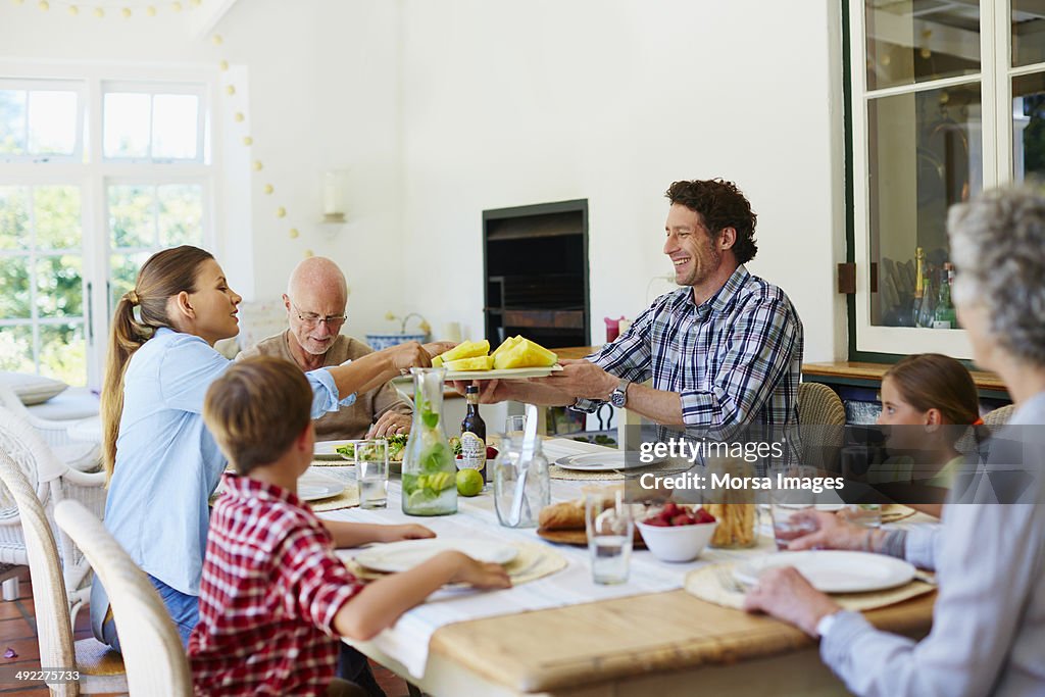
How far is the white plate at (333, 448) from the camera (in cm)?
291.3
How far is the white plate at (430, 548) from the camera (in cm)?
168.0
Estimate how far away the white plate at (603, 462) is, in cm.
251.0
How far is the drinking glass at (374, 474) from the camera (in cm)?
212.7
